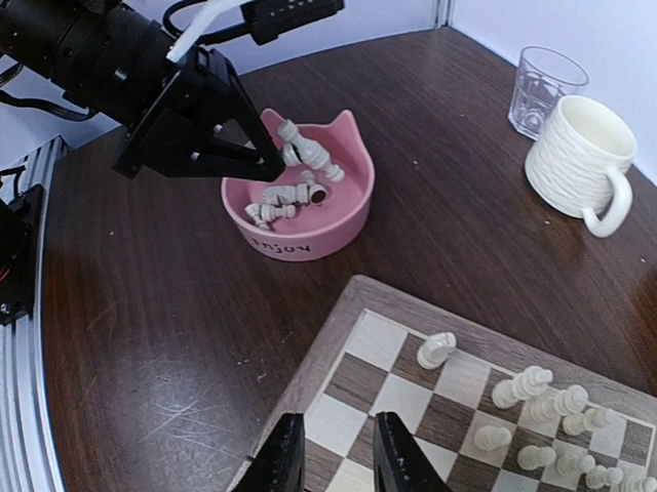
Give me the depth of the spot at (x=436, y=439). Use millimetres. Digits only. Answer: 179
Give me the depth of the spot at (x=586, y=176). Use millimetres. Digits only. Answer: 248
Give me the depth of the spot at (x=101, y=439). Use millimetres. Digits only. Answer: 199
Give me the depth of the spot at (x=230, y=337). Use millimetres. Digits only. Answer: 247
